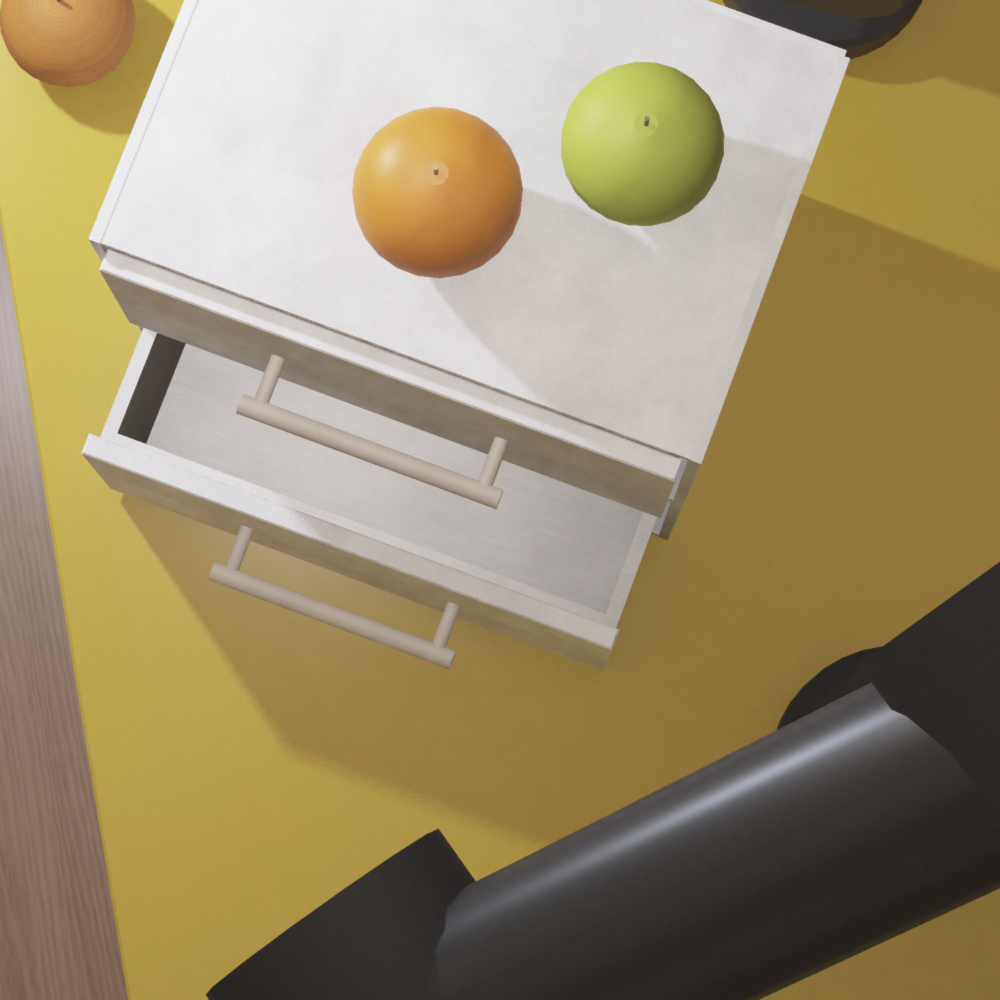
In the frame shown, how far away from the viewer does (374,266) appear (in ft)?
4.981

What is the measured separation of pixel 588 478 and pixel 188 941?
0.383 meters

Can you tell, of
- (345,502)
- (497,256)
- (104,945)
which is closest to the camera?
(497,256)

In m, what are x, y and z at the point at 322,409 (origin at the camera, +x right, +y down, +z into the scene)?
(-0.105, -0.054, 1.790)

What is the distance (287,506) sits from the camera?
1675mm

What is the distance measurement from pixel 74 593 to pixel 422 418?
290 mm

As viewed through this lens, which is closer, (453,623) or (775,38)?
(775,38)

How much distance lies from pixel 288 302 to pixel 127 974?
17.90 inches

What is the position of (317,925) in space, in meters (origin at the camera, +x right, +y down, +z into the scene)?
(-0.067, 0.156, 1.106)

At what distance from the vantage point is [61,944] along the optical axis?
2391 mm

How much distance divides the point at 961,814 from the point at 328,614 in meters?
0.730

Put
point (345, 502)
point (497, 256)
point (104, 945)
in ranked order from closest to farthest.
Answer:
point (497, 256) → point (345, 502) → point (104, 945)

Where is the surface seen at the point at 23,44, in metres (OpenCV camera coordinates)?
(-0.279, -0.266, 1.768)

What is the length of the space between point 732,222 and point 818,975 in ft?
1.571

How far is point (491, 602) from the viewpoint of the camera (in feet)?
5.390

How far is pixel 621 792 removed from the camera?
69.54 inches

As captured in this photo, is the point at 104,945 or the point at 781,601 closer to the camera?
the point at 781,601

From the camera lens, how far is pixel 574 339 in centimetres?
151.3

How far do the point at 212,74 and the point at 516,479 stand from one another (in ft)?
1.178

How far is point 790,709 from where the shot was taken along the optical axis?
174.2cm

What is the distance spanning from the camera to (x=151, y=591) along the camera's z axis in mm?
1782

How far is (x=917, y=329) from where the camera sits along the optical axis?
5.929 feet

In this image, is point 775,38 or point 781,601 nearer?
point 775,38
